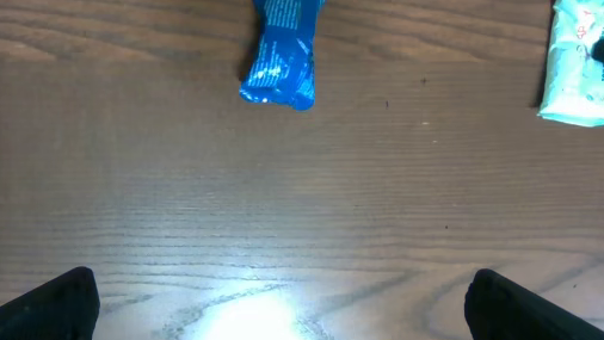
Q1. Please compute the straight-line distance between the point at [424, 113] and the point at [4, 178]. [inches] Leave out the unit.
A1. 13.1

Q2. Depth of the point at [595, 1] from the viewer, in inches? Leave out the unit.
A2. 13.3

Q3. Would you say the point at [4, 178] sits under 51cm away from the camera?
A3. Yes.

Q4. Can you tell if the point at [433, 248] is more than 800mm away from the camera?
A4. No.

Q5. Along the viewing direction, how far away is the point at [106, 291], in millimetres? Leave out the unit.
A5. 293

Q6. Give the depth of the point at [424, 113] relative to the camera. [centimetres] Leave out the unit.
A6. 33.2

